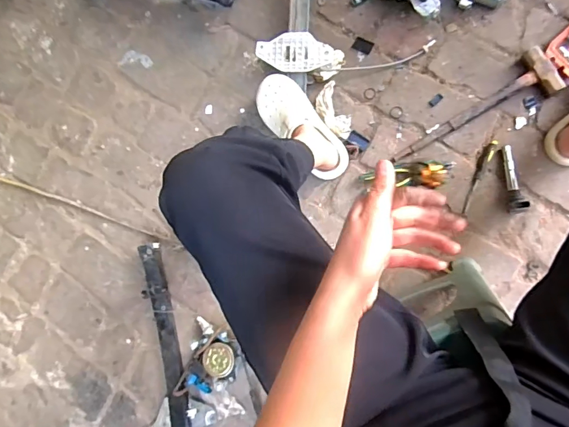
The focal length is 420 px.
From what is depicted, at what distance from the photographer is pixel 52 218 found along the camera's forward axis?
1.104 metres

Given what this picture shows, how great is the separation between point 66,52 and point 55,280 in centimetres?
57.0

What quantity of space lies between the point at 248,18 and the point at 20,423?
113.0 cm

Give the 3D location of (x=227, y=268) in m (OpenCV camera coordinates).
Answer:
(-0.060, 0.059, 0.471)

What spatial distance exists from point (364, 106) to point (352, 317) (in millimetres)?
661

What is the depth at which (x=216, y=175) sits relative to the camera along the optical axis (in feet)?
1.526

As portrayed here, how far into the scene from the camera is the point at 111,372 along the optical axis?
1060mm

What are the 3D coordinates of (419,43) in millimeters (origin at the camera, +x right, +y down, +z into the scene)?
(296, -371, 881)

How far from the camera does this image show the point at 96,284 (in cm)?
106.1

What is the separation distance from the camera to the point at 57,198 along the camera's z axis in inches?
43.14

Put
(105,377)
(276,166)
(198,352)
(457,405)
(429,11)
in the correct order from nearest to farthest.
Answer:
1. (457,405)
2. (276,166)
3. (429,11)
4. (198,352)
5. (105,377)

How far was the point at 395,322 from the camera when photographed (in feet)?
1.669

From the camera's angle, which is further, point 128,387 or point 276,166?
point 128,387

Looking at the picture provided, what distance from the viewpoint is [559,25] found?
80.1 cm

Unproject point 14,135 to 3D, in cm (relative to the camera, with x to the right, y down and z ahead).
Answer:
(-68.1, -20.2, 113.2)

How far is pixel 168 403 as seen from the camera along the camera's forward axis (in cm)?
99.2

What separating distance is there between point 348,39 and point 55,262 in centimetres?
89.1

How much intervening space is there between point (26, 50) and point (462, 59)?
1.068 meters

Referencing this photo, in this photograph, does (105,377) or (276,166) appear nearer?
(276,166)

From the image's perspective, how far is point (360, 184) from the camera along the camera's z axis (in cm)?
90.4

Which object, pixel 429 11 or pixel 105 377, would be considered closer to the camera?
pixel 429 11

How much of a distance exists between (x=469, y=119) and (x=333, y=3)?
0.402 meters

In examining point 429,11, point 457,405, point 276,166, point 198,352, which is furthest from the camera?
point 198,352
